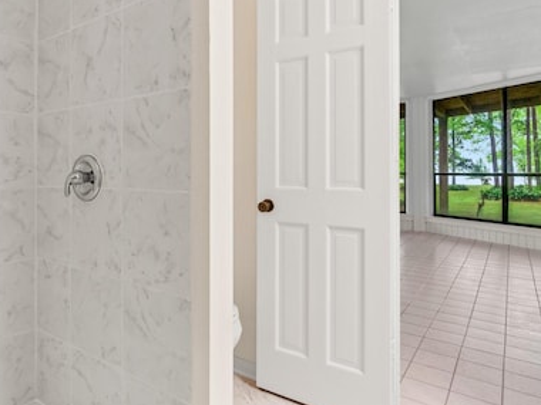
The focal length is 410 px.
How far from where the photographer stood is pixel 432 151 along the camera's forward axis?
7.83 meters

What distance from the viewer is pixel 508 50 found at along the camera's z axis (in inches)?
201

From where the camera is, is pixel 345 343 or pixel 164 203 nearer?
pixel 164 203

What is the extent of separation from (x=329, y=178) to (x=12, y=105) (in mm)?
1325

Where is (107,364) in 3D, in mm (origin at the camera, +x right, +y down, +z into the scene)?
(-494, 489, 1205)

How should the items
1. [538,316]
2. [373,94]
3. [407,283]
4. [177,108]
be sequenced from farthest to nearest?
[407,283] > [538,316] > [373,94] > [177,108]

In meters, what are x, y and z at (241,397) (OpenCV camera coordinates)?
(-0.16, 0.94, 2.06)

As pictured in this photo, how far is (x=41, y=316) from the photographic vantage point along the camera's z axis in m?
1.36

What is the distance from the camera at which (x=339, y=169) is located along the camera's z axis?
189cm

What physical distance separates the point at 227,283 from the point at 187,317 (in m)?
0.13

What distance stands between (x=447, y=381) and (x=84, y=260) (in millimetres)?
1993

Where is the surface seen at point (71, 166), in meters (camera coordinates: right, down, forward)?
(-0.64, -0.11, 1.23)

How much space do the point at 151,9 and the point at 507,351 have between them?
113 inches

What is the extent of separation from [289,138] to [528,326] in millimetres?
2481

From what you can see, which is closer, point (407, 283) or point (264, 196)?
point (264, 196)

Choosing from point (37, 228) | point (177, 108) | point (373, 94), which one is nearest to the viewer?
point (177, 108)

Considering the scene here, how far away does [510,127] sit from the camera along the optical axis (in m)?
6.97

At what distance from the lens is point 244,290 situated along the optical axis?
231 centimetres

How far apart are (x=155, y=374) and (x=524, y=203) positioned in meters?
7.11

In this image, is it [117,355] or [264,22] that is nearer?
[117,355]

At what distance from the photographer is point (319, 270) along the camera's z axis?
1950 millimetres

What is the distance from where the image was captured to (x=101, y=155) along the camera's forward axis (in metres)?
1.17

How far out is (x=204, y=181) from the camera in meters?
1.01
